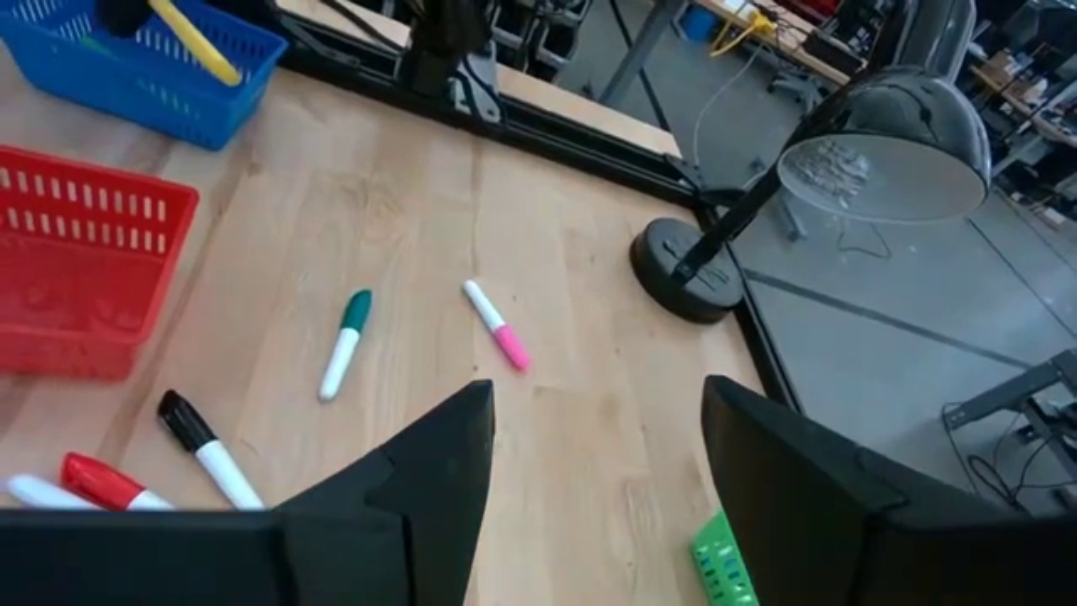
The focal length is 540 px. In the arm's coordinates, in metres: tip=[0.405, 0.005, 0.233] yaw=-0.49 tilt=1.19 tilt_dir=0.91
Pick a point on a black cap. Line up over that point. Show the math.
Black cap: pixel (177, 413)
Where the gripper would land: below the image
Offset right in the image ≈ -0.126 m
Offset up in the image ≈ 0.097 m
Image right, in the arm's axes = (cos(yaw), sin(yaw)) = (cos(-0.49), sin(-0.49)) = (0.882, -0.471)
Image up, in the arm's axes = (-sin(yaw), cos(yaw)) = (0.471, 0.882)
Move = offset right × image right + offset up × image up = -0.126 × (0.882, -0.471) + 0.097 × (0.471, 0.882) = (-0.065, 0.145) m
New position = tip + move = (0.405, 0.005) + (-0.065, 0.145) = (0.340, 0.150) m
Length of the move = √((-0.065)² + 0.145²) = 0.159 m
Lined up already (within 0.02 m)? 0.159 ≥ 0.02, so no
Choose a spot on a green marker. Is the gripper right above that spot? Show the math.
Green marker: pixel (357, 310)
Where the gripper would land: below the image
Offset right in the image ≈ -0.058 m
Offset up in the image ≈ 0.197 m
Image right, in the arm's axes = (cos(yaw), sin(yaw)) = (cos(-0.49), sin(-0.49)) = (0.882, -0.471)
Image up, in the arm's axes = (-sin(yaw), cos(yaw)) = (0.471, 0.882)
Move = offset right × image right + offset up × image up = -0.058 × (0.882, -0.471) + 0.197 × (0.471, 0.882) = (0.042, 0.201) m
New position = tip + move = (0.405, 0.005) + (0.042, 0.201) = (0.447, 0.206) m
Length of the move = √(0.042² + 0.201²) = 0.205 m
Lined up (within 0.02 m)? 0.205 ≥ 0.02, so no
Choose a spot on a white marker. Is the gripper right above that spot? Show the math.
White marker: pixel (39, 494)
Where the gripper would land: below the image
Offset right in the image ≈ -0.161 m
Offset up in the image ≈ 0.047 m
Image right, in the arm's axes = (cos(yaw), sin(yaw)) = (cos(-0.49), sin(-0.49)) = (0.882, -0.471)
Image up, in the arm's axes = (-sin(yaw), cos(yaw)) = (0.471, 0.882)
Move = offset right × image right + offset up × image up = -0.161 × (0.882, -0.471) + 0.047 × (0.471, 0.882) = (-0.120, 0.117) m
New position = tip + move = (0.405, 0.005) + (-0.120, 0.117) = (0.285, 0.122) m
Length of the move = √((-0.120)² + 0.117²) = 0.168 m
Lined up (within 0.02 m)? 0.168 ≥ 0.02, so no
